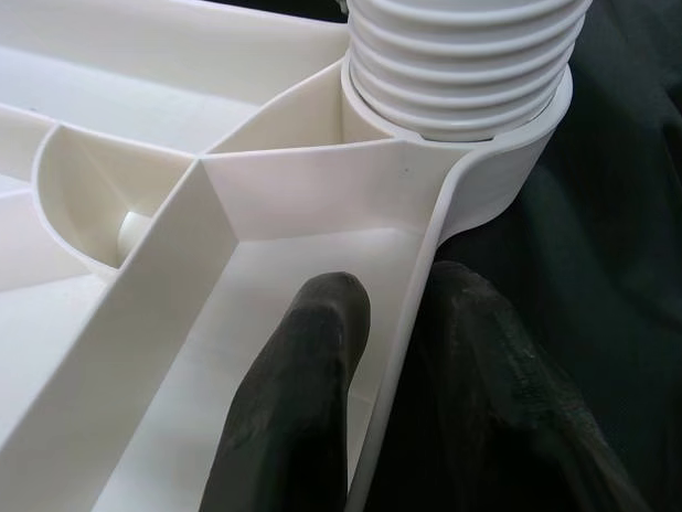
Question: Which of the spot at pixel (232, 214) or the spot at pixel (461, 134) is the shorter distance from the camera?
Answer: spot at pixel (461, 134)

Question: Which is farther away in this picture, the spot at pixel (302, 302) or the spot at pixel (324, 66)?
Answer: spot at pixel (324, 66)

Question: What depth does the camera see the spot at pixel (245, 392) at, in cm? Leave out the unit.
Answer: 6.4

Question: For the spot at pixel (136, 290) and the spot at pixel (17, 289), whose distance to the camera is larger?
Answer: spot at pixel (17, 289)

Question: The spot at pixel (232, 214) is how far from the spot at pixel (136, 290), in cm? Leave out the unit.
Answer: 3.7

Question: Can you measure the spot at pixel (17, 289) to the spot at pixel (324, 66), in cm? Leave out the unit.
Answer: 11.8

